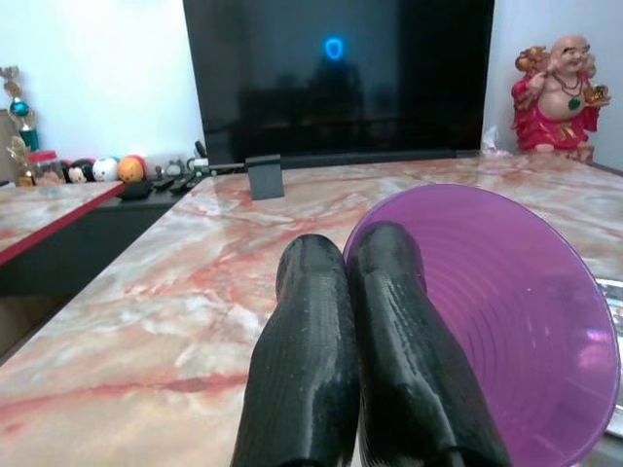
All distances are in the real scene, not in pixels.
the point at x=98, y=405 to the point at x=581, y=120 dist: 167.5 cm
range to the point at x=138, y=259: 55.5 cm
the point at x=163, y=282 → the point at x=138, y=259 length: 9.9 cm
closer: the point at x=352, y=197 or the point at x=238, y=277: the point at x=238, y=277
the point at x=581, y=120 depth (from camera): 140.6 cm
